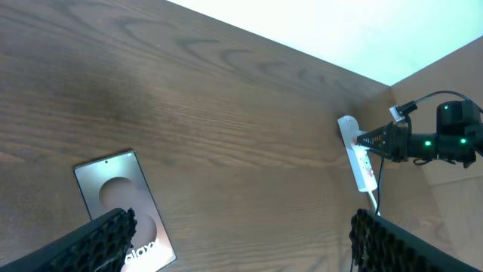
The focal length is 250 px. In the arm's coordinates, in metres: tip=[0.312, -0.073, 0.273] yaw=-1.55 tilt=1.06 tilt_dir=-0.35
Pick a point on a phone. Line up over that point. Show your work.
Phone: at (109, 176)
Spot straight below the gripper: (120, 250)
Error right in the image ≈ -0.034 m
Error up in the image ≈ 0.088 m
Image right, in the arm's axes = (cos(yaw), sin(yaw)) = (cos(-1.55), sin(-1.55)) = (0.021, -1.000)
Image up, in the arm's axes = (-sin(yaw), cos(yaw)) = (1.000, 0.021)
Move = error right × image right + error up × image up = -0.034 × (0.021, -1.000) + 0.088 × (1.000, 0.021) = (0.087, 0.036) m
New position = tip + move = (0.312, -0.073) + (0.087, 0.036) = (0.399, -0.037) m
Length of the move = √(0.087² + 0.036²) = 0.094 m
Lined up to begin with (within 0.02 m)? 0.094 ≥ 0.02, so no
